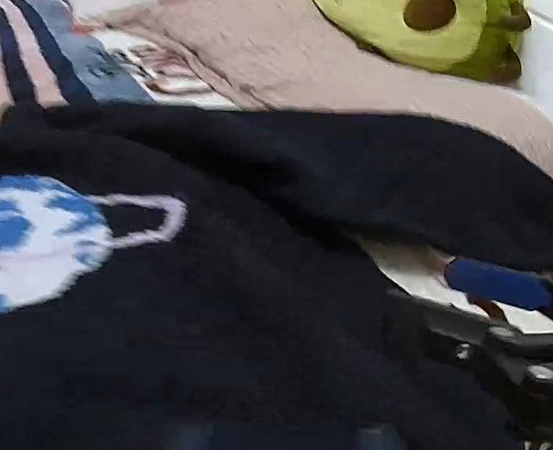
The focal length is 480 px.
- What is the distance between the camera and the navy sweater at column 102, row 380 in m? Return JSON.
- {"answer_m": 0.188}
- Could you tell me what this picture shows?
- A dark knitted garment with a blue-and-white ringed planet design lies in front of a pinkish fabric and a green avocado-like plush, with part of a black gripper at the right.
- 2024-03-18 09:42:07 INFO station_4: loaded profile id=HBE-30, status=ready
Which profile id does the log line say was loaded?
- The loaded profile id was HBE-30.
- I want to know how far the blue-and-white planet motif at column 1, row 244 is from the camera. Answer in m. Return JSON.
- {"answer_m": 0.258}
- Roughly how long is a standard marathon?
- About 42.2 kilometres
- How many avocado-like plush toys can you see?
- Just one
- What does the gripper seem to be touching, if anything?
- It appears to be touching the dark knitted garment.
